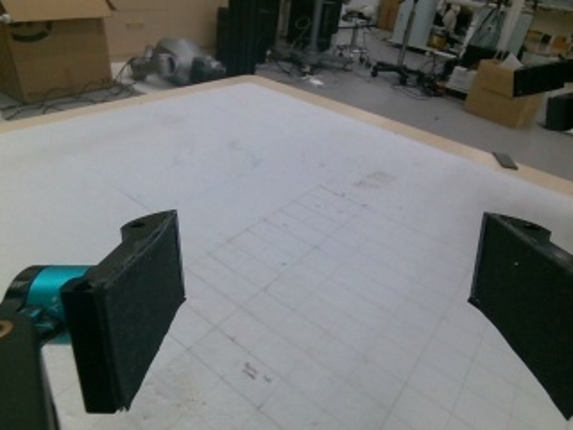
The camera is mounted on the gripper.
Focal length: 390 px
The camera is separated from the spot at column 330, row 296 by 9.5 inches.
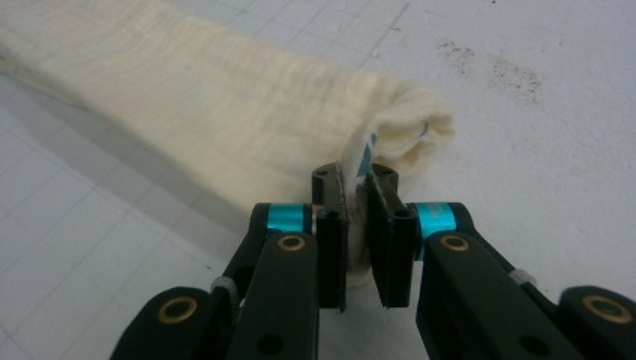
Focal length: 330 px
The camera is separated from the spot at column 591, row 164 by 4.7 inches.
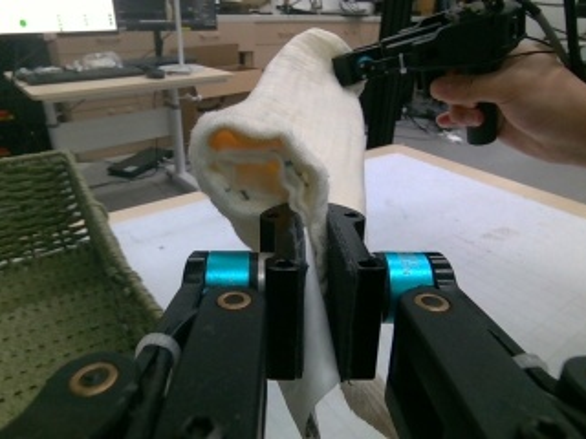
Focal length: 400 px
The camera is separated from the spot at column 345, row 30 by 130.0 inches.
